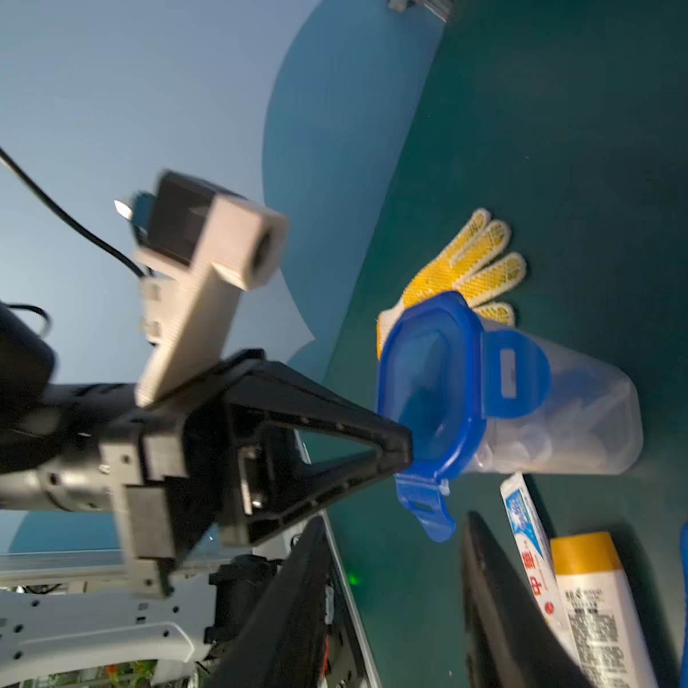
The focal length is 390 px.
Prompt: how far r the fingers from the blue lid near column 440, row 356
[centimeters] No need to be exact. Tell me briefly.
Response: The blue lid near column 440, row 356 is 10 centimetres away.

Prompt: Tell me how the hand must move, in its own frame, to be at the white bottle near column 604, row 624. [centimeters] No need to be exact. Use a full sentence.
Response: Move the gripper 12 centimetres to the right, 14 centimetres down and 6 centimetres forward.

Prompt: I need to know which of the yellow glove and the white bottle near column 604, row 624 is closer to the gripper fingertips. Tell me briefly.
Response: It's the white bottle.

